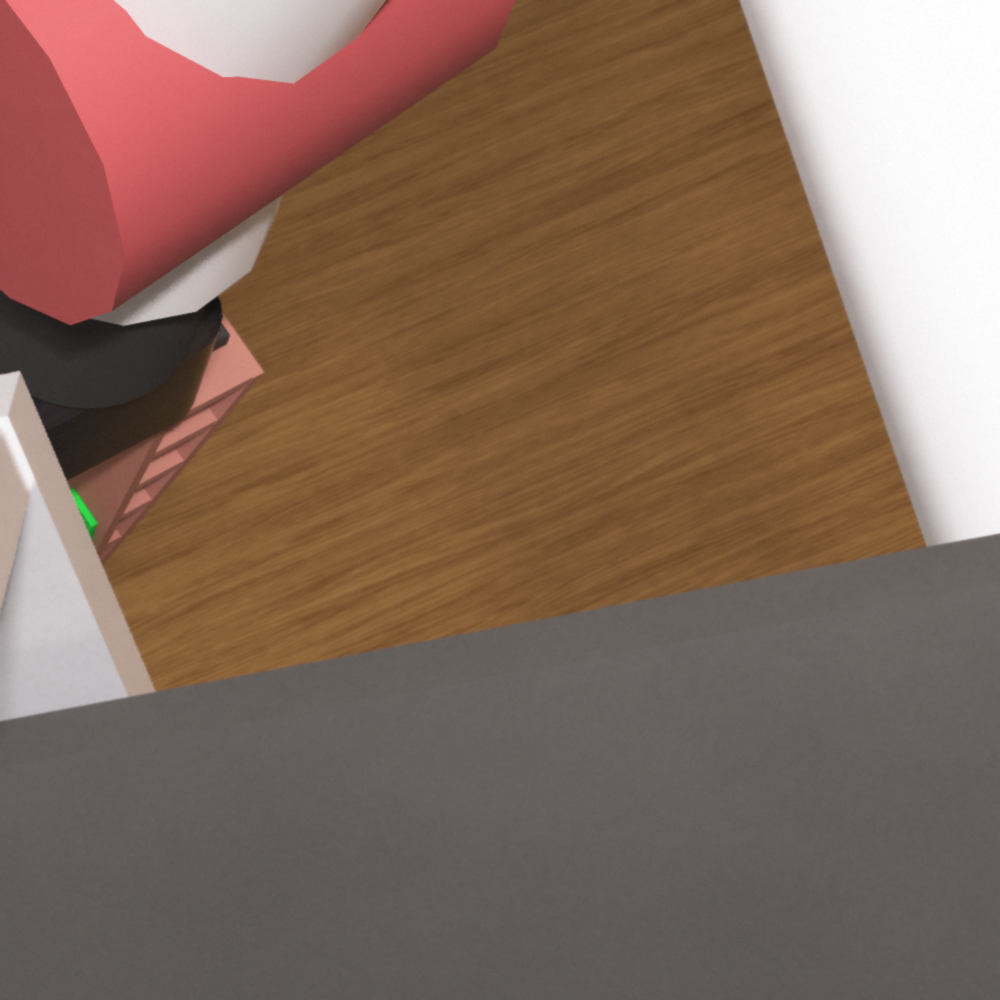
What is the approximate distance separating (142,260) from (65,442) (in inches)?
6.02

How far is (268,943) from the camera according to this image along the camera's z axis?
1.065 ft

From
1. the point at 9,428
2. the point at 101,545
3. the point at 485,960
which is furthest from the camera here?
the point at 101,545

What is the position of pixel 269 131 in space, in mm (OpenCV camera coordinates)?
(-39, -63, 503)

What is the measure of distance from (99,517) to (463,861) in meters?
0.454

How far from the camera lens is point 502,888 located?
1.047ft

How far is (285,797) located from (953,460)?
11.1 cm

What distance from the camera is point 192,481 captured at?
7.889ft

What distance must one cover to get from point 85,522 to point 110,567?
5.202 ft

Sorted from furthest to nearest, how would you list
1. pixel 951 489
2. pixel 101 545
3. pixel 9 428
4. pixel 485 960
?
pixel 101 545 → pixel 951 489 → pixel 485 960 → pixel 9 428

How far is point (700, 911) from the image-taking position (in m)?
0.321

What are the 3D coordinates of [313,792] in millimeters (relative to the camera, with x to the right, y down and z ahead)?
(-20, 31, 311)

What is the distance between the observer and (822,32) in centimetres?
34.8

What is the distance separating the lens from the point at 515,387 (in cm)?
239.4

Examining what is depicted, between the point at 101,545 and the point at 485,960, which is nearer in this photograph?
the point at 485,960

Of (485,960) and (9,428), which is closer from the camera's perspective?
(9,428)

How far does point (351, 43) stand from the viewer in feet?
1.665

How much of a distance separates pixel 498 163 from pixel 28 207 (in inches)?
86.87

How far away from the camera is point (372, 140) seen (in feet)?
9.177

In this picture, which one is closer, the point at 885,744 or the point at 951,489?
the point at 885,744

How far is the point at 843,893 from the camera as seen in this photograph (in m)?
0.318

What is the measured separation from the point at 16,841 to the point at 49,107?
0.635ft

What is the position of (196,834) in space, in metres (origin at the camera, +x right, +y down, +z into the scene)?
(-0.033, 0.036, 0.315)
